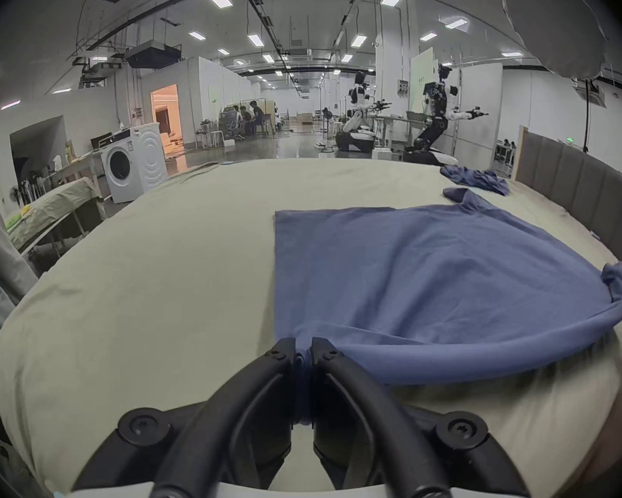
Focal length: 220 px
[request] Is the camera more than 29 cm away from pixel (454, 392)? (yes/no)
[reply] no
[request] Of the two, pixel (181, 210) and pixel (454, 159), which is closest to the camera?
[reply] pixel (181, 210)
[request] how far pixel (181, 210) from pixel (300, 253)
[reply] 36.3 cm
[request] Estimate depth: pixel (184, 272).
[reply] 27.2 cm
[request] What's the distance from my viewpoint to pixel (377, 193)?
[reply] 53.2 cm
